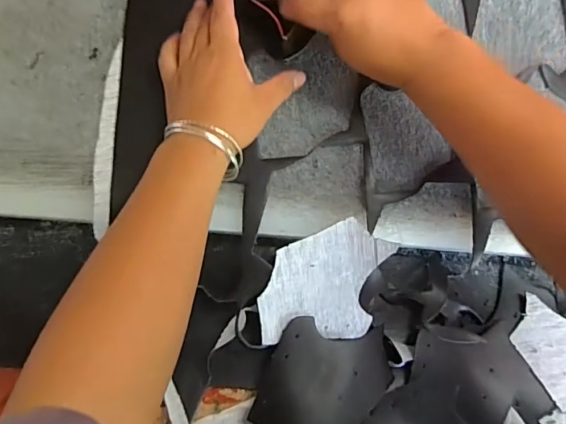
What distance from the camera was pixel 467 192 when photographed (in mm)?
411

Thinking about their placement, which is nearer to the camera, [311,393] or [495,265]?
[311,393]

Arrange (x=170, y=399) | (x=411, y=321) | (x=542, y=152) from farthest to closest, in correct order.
(x=411, y=321) > (x=170, y=399) > (x=542, y=152)

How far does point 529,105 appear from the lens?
30.7cm

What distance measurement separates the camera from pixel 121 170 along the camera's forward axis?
397mm

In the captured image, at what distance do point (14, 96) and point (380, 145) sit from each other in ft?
1.090

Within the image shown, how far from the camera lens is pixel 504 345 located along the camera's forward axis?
0.420 m

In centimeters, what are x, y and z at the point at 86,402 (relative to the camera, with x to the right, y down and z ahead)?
(-11.5, 11.2, 26.8)

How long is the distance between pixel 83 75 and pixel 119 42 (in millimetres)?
45

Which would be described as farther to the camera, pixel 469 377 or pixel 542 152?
pixel 469 377

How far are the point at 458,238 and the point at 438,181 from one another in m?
0.056

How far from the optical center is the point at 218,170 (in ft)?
1.142

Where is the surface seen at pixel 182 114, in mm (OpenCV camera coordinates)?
(-82, -80, 369)

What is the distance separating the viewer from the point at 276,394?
1.266ft

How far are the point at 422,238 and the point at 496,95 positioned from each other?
144mm

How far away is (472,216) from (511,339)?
0.126 m

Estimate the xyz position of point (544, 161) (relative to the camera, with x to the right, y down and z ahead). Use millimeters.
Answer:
(179, -35, 303)

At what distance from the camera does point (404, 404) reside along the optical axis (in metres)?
0.395

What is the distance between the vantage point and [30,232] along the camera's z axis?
42.9cm

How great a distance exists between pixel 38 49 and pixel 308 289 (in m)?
0.327

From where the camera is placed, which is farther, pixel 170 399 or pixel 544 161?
pixel 170 399

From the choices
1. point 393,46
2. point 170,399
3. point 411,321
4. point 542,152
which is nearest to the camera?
point 542,152

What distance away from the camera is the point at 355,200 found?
410 millimetres
